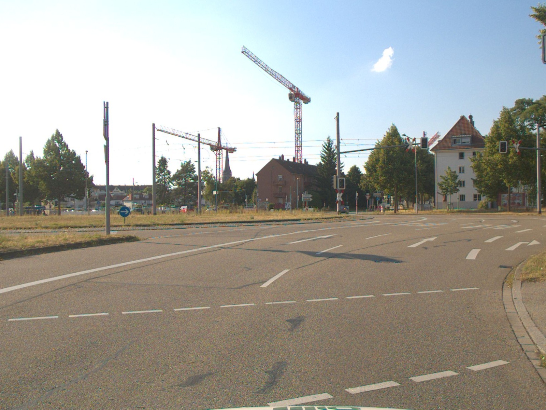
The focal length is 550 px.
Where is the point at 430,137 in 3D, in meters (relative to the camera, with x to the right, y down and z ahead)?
(13.63, -5.58, 47.19)

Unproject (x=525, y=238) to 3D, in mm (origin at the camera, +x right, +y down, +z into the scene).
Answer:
(9546, 1217, 20590)

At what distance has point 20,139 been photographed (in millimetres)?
60908

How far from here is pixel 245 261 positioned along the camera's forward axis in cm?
1421

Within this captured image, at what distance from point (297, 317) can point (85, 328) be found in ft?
8.80

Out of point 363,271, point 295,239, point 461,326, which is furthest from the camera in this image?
point 295,239

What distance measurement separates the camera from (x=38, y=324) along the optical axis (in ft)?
22.8

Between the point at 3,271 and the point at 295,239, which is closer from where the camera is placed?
the point at 3,271

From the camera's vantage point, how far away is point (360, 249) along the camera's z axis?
683 inches

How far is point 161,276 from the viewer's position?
11.5 meters

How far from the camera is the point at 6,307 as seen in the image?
26.8ft

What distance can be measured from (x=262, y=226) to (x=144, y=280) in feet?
67.0

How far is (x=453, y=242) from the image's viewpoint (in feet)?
63.7

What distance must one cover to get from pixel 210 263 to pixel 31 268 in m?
4.12

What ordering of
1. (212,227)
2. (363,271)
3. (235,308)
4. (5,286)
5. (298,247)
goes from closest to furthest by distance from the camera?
(235,308) → (5,286) → (363,271) → (298,247) → (212,227)

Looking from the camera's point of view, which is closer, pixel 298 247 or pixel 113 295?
pixel 113 295

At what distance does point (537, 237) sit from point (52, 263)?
56.8ft

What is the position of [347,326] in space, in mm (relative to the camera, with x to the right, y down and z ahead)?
(927, 1442, 6855)

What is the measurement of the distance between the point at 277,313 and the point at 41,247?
11638mm

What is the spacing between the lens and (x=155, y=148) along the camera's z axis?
5350 cm

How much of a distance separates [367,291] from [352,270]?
8.73ft

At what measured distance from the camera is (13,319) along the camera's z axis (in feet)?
24.0

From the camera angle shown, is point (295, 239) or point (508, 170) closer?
point (295, 239)
